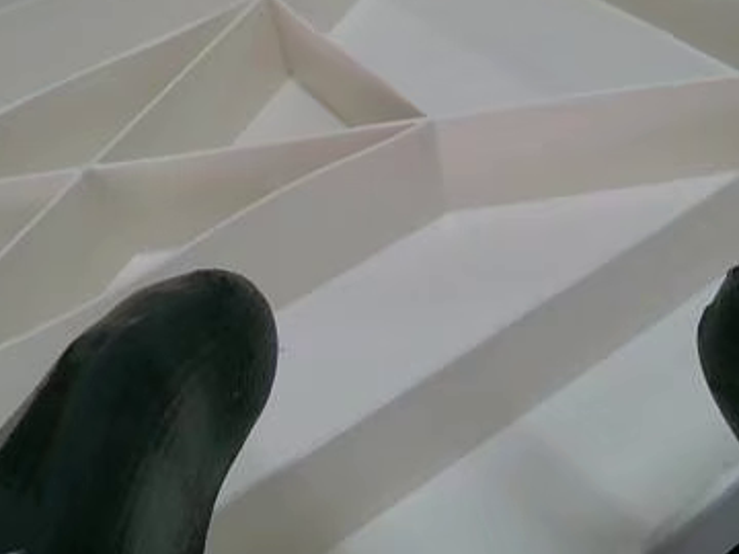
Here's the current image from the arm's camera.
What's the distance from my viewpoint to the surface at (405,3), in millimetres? Looks like 279 mm.
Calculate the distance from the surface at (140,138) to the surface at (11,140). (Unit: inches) Around 1.8 in.
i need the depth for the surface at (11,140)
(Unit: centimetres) Looks like 24.0 cm.
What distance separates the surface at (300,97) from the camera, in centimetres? About 25.5 cm.
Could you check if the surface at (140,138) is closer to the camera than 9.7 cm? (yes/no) no
